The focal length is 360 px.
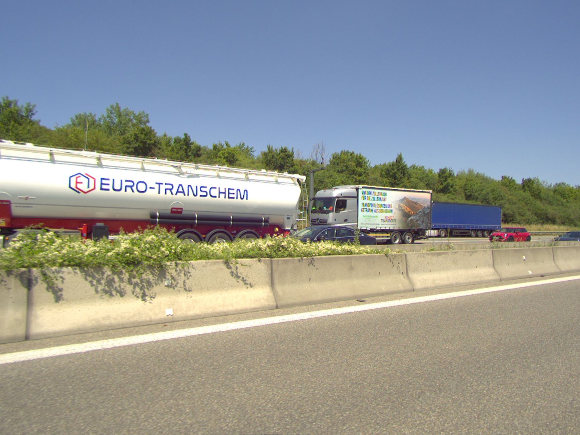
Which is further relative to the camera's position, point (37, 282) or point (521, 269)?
point (521, 269)

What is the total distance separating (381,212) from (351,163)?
30.7 metres

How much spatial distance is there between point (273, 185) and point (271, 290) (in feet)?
33.4

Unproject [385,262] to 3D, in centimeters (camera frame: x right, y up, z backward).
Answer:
(207, -95, -786)

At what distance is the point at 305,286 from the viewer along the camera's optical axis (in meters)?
6.48

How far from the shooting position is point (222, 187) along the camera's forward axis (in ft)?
47.8

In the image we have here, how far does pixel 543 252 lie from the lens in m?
11.8

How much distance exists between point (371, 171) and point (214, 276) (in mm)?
64521

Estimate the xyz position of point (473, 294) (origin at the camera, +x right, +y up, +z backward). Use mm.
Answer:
(3756, -1517, -7519)

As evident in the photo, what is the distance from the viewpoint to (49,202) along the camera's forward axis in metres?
11.5

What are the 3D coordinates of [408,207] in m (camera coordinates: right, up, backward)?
(8.56, 0.66, -26.42)

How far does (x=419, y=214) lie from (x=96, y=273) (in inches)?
1005

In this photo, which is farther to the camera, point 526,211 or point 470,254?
point 526,211

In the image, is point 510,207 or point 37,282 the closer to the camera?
point 37,282

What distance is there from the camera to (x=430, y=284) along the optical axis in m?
8.37

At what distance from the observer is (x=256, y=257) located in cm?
613

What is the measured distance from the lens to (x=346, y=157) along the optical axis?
5562 cm

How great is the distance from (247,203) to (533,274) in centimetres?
1017

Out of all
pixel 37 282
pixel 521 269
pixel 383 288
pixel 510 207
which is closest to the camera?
pixel 37 282

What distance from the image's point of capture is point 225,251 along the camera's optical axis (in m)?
6.00

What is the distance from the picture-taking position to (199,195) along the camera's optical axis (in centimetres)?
1401

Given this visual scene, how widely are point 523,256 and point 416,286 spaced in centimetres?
528

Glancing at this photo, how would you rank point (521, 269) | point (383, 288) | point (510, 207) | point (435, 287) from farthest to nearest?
1. point (510, 207)
2. point (521, 269)
3. point (435, 287)
4. point (383, 288)
